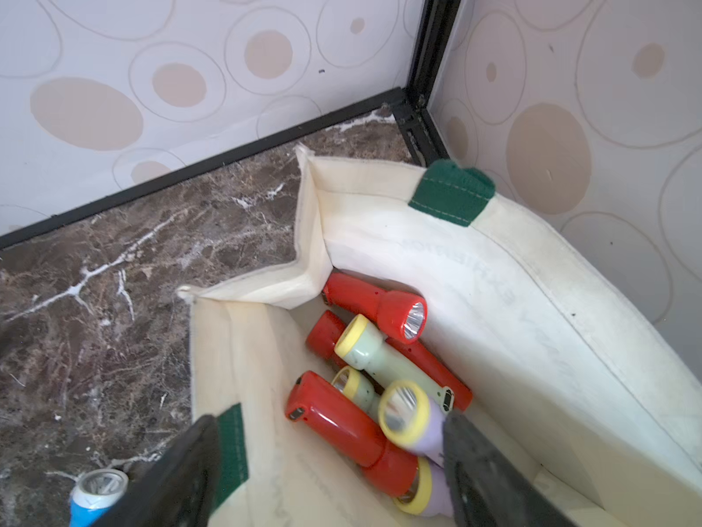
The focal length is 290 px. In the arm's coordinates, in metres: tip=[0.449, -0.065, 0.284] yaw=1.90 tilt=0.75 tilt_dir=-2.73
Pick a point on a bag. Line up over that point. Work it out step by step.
Bag: at (590, 405)
Where the gripper would land: (347, 378)
Error right in the image ≈ 0.155 m
Error up in the image ≈ -0.005 m
Image right, in the arm's axes = (cos(yaw), sin(yaw)) = (cos(1.90), sin(1.90)) = (-0.323, 0.946)
Image up, in the arm's axes = (-sin(yaw), cos(yaw)) = (-0.946, -0.323)
Move = error right × image right + error up × image up = 0.155 × (-0.323, 0.946) + (-0.005) × (-0.946, -0.323) = (-0.045, 0.148) m
Target = tip + move = (0.449, -0.065) + (-0.045, 0.148) = (0.404, 0.083) m
Length of the move = √((-0.045)² + 0.148²) = 0.155 m
Already lined up (within 0.02 m)? 0.155 ≥ 0.02, so no
